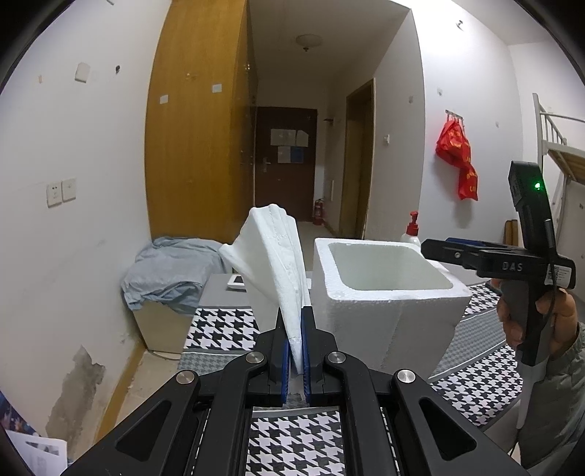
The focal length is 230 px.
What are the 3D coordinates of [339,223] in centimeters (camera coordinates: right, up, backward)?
(62.7, 43.1, -309.5)

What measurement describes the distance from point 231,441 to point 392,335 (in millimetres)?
212

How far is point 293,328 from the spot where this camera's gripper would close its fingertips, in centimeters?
3.4

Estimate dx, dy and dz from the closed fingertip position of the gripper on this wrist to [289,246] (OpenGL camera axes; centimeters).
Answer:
(-0.3, 4.0, -0.5)

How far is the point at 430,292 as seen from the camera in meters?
0.203

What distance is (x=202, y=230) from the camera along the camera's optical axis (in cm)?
138.9

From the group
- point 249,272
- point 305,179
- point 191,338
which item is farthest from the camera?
point 305,179

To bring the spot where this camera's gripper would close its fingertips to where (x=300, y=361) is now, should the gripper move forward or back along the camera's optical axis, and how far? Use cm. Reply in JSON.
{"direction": "back", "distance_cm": 4.0}

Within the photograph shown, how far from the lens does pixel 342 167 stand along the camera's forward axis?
2.856 meters

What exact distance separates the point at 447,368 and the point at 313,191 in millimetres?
3860

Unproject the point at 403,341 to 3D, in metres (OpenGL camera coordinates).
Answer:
(0.120, -0.095, -0.215)

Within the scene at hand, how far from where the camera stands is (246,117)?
2061 mm

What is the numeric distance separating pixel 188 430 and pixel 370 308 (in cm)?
18.2

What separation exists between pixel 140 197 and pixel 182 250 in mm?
467

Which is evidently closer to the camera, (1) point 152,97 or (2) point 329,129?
(1) point 152,97

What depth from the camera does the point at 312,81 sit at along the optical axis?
9.996 ft

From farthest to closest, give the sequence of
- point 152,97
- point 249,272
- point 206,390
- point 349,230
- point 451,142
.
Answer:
1. point 349,230
2. point 451,142
3. point 152,97
4. point 249,272
5. point 206,390

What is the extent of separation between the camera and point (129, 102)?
0.796m

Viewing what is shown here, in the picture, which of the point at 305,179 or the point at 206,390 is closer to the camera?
the point at 206,390

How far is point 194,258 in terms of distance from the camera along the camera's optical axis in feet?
3.888

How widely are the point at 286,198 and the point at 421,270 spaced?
147.74 inches

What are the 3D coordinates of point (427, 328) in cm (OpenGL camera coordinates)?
(14.8, -8.2, -21.0)

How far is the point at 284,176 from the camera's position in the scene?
3738mm

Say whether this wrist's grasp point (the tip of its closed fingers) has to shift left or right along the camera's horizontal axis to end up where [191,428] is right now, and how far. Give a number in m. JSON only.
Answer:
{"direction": "left", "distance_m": 0.031}

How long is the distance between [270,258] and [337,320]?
11.3 cm

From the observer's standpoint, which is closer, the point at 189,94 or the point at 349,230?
the point at 189,94

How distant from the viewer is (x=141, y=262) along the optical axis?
1097mm
